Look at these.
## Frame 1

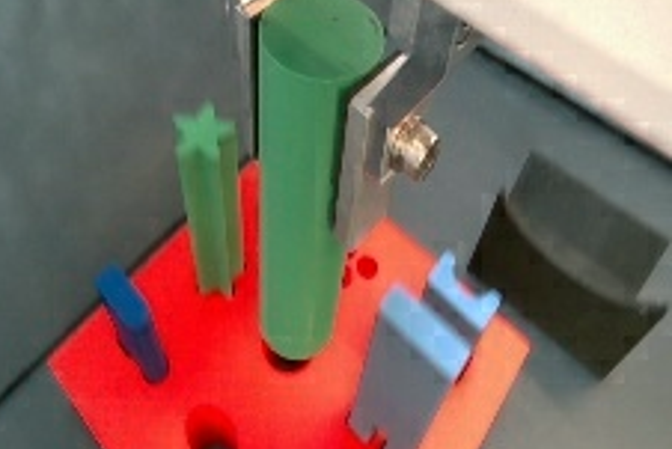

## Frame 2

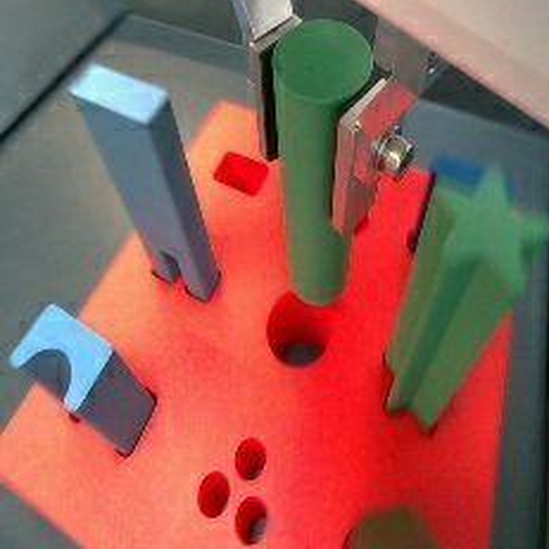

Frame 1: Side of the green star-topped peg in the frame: left.
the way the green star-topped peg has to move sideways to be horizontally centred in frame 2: left.
